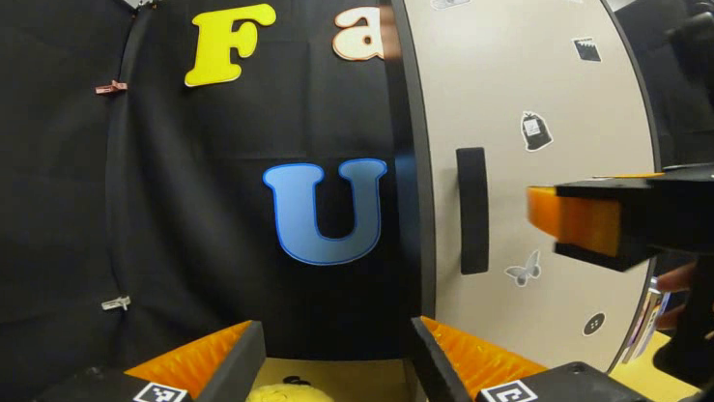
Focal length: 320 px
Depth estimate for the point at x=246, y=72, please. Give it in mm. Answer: 776 millimeters
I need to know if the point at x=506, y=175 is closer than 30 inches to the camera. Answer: yes
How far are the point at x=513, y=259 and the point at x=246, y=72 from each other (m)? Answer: 0.834 meters
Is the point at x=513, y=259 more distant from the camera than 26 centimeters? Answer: yes
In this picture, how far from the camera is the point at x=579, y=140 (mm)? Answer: 315 millimeters
